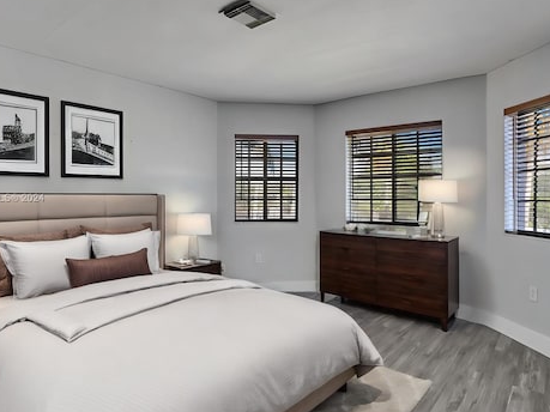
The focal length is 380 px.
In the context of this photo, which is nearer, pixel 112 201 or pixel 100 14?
pixel 100 14

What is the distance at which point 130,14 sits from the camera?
8.34 feet

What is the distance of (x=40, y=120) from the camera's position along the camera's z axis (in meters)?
3.28

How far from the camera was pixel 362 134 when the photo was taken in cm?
479

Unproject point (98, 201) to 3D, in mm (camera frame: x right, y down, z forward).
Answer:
(-1668, -42, 3630)

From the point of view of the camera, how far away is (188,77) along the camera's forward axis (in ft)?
12.8

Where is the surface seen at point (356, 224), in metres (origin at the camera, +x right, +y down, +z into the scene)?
(1.01, 0.23, 4.77)

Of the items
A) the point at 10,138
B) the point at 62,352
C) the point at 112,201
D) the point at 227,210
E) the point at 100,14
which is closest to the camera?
the point at 62,352

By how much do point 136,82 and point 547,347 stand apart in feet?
14.7

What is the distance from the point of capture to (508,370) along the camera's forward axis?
285 centimetres

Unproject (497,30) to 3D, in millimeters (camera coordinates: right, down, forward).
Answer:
(1639, -1292, 2801)

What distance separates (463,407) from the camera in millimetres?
2360

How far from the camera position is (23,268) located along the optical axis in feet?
8.75

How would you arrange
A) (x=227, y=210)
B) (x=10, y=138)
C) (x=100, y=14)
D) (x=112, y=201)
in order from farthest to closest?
(x=227, y=210) > (x=112, y=201) > (x=10, y=138) > (x=100, y=14)

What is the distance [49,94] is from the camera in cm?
335

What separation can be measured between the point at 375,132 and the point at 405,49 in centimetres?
156

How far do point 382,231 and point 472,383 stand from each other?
209 centimetres

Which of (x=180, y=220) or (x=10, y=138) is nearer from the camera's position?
(x=10, y=138)

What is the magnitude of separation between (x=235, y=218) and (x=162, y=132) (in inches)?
56.9

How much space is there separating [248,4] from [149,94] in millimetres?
2149

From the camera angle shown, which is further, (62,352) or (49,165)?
(49,165)

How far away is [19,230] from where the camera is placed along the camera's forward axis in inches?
122

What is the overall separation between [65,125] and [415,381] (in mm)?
3543
